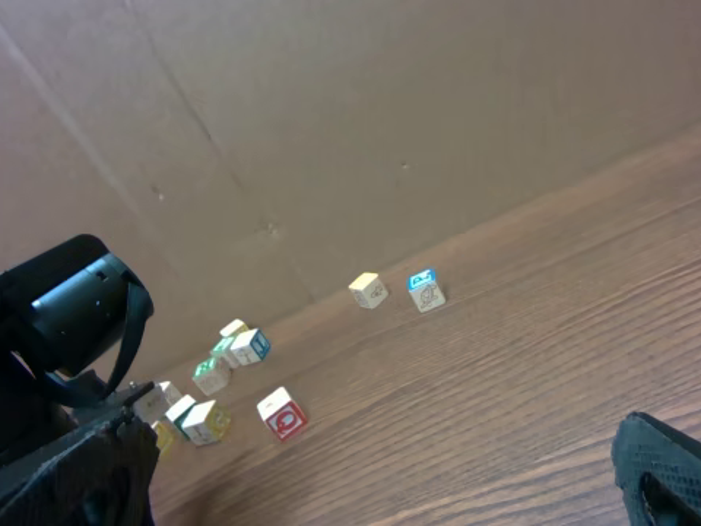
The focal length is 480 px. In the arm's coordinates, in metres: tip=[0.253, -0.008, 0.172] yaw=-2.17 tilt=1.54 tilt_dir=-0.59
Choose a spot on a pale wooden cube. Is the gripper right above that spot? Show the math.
Pale wooden cube: at (425, 291)
Spot straight below the gripper: below the image
Error right in the image ≈ -0.046 m
Error up in the image ≈ 0.358 m
Image right, in the arm's axes = (cos(yaw), sin(yaw)) = (cos(-2.17), sin(-2.17)) = (-0.564, -0.826)
Image up, in the arm's axes = (-sin(yaw), cos(yaw)) = (0.826, -0.564)
Move = error right × image right + error up × image up = -0.046 × (-0.564, -0.826) + 0.358 × (0.826, -0.564) = (0.322, -0.164) m
New position = tip + move = (0.253, -0.008) + (0.322, -0.164) = (0.575, -0.172) m
Distance to move = √(0.322² + (-0.164)²) = 0.361 m
Lined up (within 0.02 m)? 0.361 ≥ 0.02, so no
